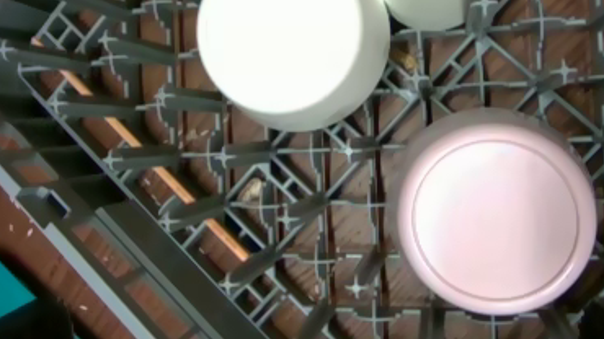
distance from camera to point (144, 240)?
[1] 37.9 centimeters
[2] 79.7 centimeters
1

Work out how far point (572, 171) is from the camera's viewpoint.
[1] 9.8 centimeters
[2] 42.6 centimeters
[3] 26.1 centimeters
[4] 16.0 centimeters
3

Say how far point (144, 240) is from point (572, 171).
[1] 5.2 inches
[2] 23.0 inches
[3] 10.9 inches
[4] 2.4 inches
3

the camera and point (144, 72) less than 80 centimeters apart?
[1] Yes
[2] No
1

